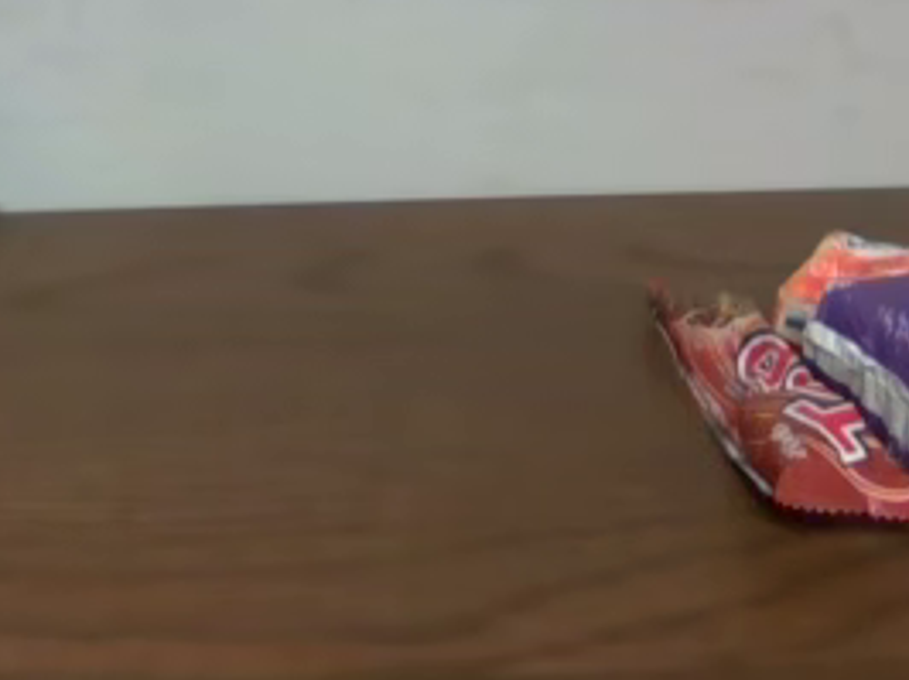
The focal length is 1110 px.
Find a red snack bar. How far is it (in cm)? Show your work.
Pixel: (791, 428)
Endpoints: (735, 460), (815, 380)
Span in the image = sqrt((815 - 735)**2 + (460 - 380)**2) = 113 px
Physical span ~ 4.1 cm
Distance from the camera = focal length * physical span / span in the image = 1110 * 4.1 / 113 = 40.3 cm
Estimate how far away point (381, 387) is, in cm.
45.6
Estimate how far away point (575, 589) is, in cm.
35.3
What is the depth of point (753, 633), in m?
0.334
